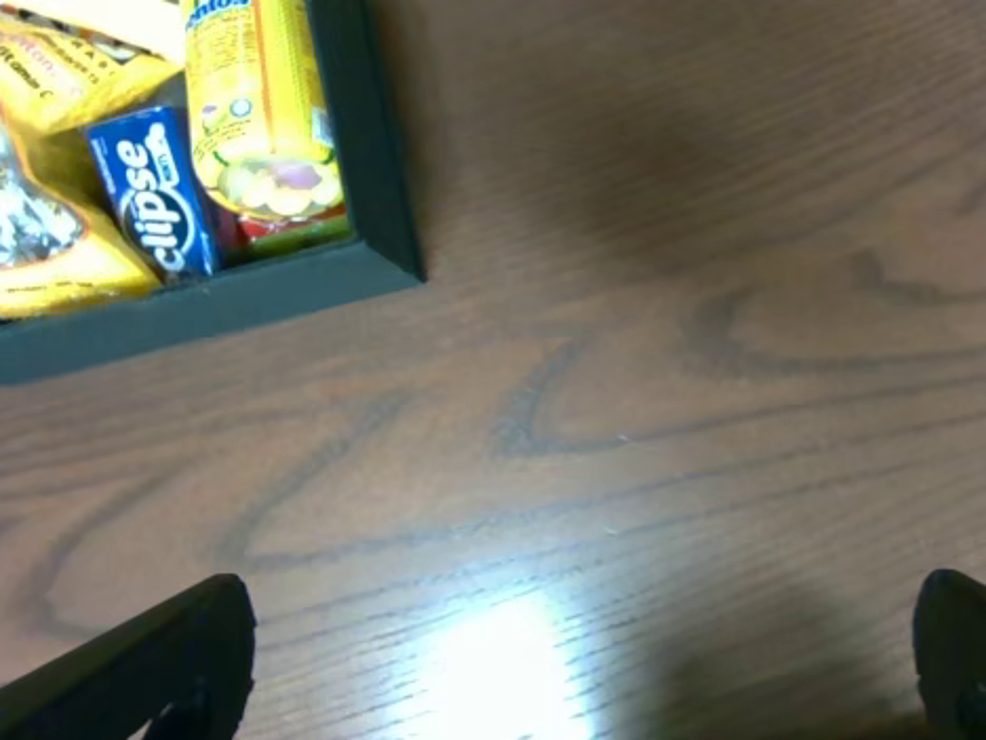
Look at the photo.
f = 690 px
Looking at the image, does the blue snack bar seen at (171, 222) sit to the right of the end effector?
no

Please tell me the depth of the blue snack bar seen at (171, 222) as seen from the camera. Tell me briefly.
About 10.4 inches.

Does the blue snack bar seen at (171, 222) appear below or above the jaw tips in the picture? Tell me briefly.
The blue snack bar seen at (171, 222) appears above the jaw tips in the picture.

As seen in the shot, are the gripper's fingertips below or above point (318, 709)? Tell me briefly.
In the shot, the gripper's fingertips are above point (318, 709).

